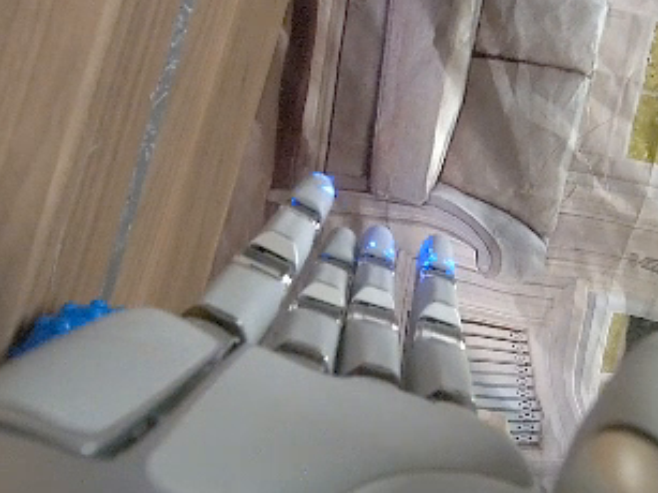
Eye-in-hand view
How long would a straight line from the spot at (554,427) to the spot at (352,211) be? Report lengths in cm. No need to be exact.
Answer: 35 centimetres
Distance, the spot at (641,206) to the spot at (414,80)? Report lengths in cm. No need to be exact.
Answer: 32 centimetres
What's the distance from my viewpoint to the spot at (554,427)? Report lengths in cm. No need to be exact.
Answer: 55 centimetres
